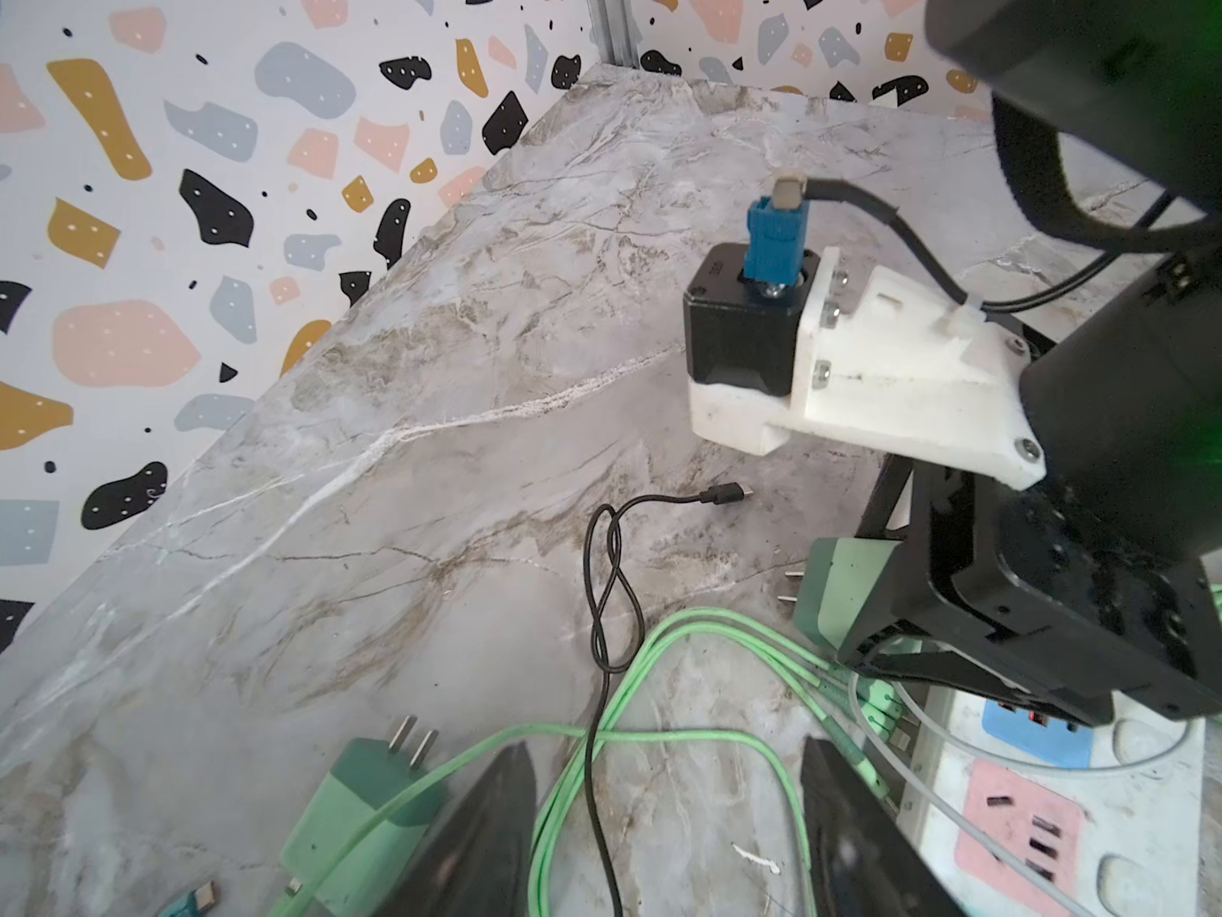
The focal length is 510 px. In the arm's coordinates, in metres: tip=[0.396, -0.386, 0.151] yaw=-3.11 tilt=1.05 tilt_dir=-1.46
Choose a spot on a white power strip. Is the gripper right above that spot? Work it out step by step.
White power strip: pixel (1135, 873)
Spot straight below the gripper: (714, 800)
Gap right in the picture ~ 0.131 m
Gap up in the picture ~ -0.020 m
Picture right, in the arm's axes = (cos(yaw), sin(yaw)) = (cos(-3.11), sin(-3.11)) = (-1.000, -0.032)
Picture up, in the arm's axes = (-sin(yaw), cos(yaw)) = (0.032, -1.000)
Move = gap right * picture right + gap up * picture up = 0.131 * (-1.000, -0.032) + (-0.020) * (0.032, -1.000) = (-0.132, 0.016) m
Goal = tip + move = (0.396, -0.386) + (-0.132, 0.016) = (0.264, -0.370) m
Length of the move = sqrt((-0.132)**2 + 0.016**2) = 0.133 m
Lined up (within 0.02 m)? 0.133 >= 0.02, so no
